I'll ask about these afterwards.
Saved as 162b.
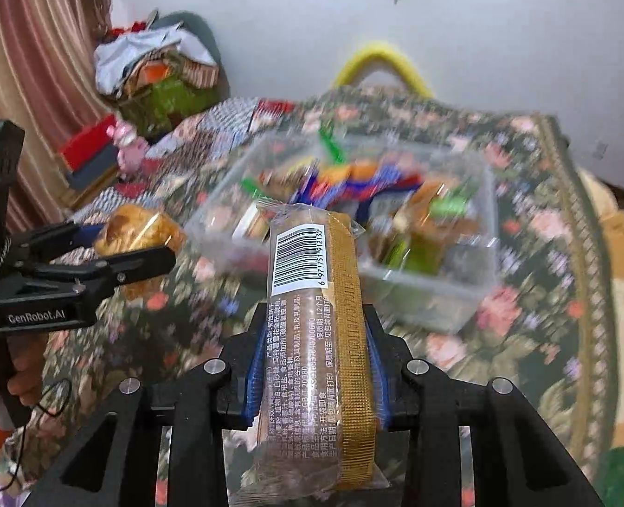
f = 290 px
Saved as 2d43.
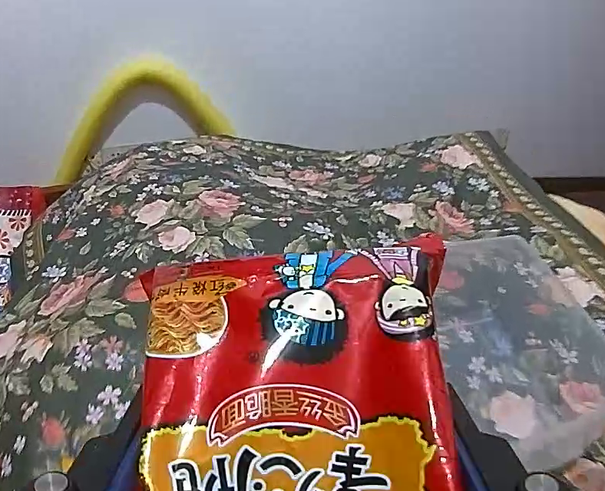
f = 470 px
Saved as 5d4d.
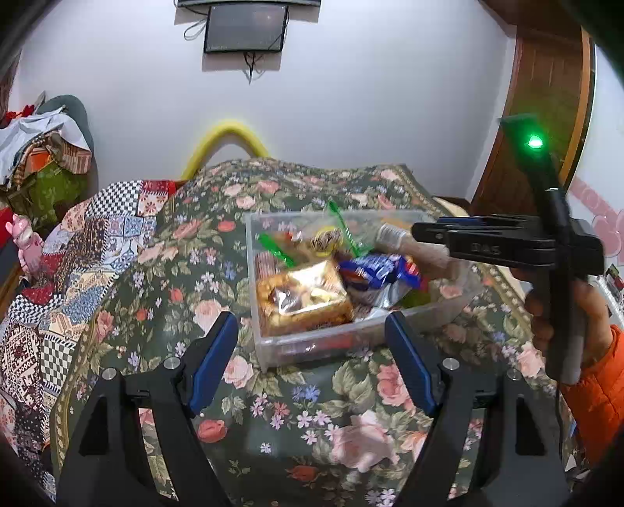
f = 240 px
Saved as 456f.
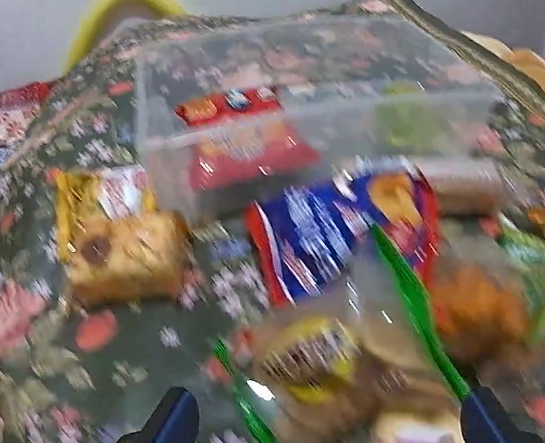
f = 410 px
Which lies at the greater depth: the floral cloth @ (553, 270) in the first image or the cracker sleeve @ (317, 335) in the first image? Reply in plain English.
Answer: That's the floral cloth.
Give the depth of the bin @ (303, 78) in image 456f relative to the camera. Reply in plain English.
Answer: I'd say 384 millimeters.
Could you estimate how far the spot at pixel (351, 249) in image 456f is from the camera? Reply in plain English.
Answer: Estimated at 169 millimeters.
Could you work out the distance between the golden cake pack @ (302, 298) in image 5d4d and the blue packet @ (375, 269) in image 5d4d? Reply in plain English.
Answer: Around 69 millimeters.
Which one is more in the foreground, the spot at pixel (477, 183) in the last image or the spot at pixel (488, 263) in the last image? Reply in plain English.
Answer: Looks like the spot at pixel (488, 263) in the last image.
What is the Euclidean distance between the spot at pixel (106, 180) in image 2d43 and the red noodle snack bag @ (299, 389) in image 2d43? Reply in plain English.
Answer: approx 545 millimeters
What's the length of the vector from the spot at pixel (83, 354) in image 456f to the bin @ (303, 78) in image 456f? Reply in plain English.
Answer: Straight line: 311 millimeters.
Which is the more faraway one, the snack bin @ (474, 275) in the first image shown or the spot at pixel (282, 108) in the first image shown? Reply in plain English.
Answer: Farther: the spot at pixel (282, 108) in the first image shown
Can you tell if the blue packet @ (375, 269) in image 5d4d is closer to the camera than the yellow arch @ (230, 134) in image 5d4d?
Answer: yes
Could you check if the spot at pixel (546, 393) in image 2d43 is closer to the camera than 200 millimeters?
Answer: no
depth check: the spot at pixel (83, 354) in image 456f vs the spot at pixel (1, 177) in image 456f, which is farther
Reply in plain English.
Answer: The spot at pixel (1, 177) in image 456f is further away.
